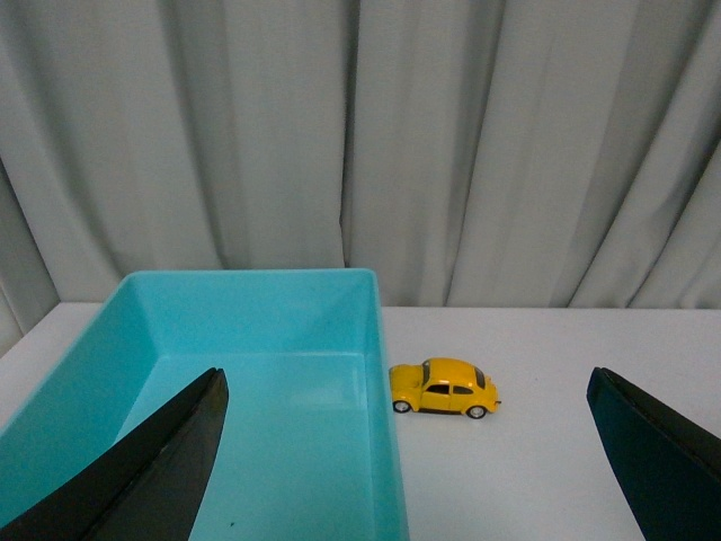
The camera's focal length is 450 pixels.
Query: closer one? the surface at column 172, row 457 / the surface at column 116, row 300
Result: surface at column 172, row 457
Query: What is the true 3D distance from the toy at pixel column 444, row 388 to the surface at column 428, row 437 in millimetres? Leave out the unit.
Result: 46
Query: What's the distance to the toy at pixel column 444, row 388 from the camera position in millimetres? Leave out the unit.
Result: 404
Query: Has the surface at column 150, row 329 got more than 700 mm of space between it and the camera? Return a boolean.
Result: false
